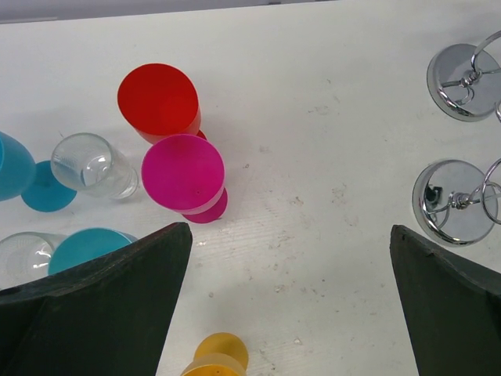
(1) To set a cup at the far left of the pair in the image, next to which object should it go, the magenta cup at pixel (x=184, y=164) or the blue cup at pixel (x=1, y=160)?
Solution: the blue cup
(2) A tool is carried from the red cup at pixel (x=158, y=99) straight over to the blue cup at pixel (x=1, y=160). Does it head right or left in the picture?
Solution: left
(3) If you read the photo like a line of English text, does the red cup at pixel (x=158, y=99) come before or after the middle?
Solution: before
